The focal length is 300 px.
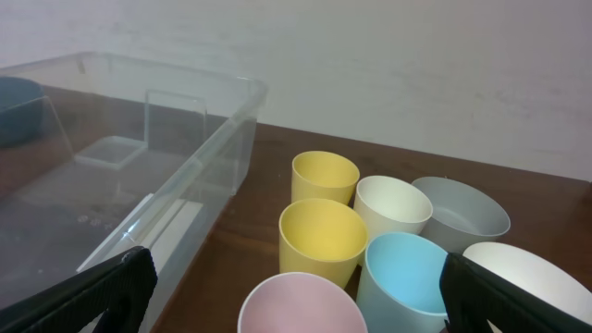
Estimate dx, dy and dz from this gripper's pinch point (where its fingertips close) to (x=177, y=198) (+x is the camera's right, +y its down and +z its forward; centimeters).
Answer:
(-7.6, -1.3, 10.2)

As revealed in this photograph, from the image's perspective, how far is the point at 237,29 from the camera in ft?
1.77

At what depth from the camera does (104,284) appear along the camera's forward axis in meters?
0.07

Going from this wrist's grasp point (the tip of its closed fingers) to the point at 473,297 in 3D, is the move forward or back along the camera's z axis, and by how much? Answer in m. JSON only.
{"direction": "back", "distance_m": 0.020}

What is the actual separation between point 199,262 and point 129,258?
0.23 m

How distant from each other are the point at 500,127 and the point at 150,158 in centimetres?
62.5

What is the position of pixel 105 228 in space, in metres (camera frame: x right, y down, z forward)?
(-0.201, 0.067, 0.320)

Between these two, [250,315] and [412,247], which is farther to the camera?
[412,247]

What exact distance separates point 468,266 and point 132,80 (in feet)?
1.52

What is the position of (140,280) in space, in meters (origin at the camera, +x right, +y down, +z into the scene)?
(-0.047, 0.035, 0.090)

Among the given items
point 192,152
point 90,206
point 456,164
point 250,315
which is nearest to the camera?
point 250,315

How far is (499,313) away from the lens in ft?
0.21

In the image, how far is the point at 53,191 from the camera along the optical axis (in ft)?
1.18

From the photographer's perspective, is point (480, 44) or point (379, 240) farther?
point (480, 44)

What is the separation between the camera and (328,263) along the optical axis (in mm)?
213

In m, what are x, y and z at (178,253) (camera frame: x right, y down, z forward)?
(-0.106, 0.081, 0.275)

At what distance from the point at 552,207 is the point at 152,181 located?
624 mm

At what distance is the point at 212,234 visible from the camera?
1.111 feet

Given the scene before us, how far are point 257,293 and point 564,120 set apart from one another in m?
0.66

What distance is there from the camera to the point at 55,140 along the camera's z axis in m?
0.38

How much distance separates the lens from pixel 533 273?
0.30 metres

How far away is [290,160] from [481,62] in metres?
0.38

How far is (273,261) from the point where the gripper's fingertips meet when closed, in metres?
0.23

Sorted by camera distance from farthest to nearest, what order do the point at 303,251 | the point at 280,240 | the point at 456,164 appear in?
the point at 456,164 > the point at 303,251 > the point at 280,240

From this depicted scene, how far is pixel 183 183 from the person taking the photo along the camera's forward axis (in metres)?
0.20

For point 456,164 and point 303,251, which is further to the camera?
point 456,164

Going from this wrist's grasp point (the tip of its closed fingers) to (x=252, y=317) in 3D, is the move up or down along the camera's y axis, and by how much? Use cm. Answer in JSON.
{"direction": "down", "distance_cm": 5.9}
